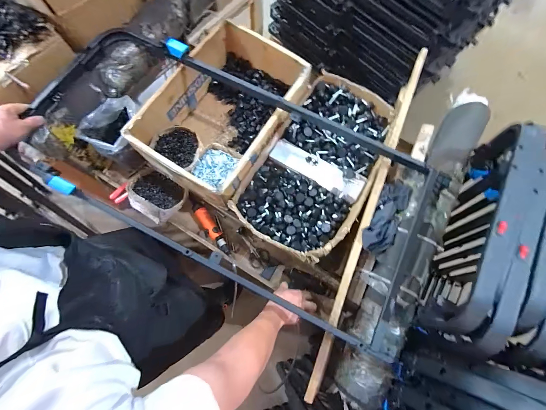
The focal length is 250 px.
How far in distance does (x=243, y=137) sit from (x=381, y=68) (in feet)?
2.982

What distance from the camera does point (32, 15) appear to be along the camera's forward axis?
63.7 centimetres

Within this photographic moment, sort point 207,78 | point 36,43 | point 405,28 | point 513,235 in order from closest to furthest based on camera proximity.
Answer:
point 513,235, point 36,43, point 207,78, point 405,28

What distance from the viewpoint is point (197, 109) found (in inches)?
36.03

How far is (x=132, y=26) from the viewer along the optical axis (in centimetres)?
78.3

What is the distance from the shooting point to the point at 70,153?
745 mm

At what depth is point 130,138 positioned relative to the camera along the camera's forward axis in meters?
0.682

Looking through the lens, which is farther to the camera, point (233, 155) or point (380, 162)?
point (233, 155)

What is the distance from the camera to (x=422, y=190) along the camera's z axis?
665 mm

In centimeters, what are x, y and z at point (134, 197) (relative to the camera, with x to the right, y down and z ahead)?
(-42.7, -2.4, 75.6)

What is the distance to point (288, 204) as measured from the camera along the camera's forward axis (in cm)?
76.3

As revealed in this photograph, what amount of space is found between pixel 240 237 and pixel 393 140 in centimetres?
56.6

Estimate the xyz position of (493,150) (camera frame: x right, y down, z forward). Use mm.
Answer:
(554, -138, 616)

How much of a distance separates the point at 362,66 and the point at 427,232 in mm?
1100

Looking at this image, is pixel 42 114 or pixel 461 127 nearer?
pixel 42 114

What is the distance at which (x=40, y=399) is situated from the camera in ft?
0.595

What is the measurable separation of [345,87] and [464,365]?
804 mm

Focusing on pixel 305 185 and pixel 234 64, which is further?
pixel 234 64

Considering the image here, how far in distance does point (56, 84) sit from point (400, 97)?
1.017 m

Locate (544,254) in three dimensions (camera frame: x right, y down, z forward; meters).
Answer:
(0.496, 0.091, 0.447)

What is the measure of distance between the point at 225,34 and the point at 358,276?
879 mm

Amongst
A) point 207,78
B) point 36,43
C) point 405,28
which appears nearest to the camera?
point 36,43

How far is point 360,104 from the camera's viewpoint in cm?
83.1
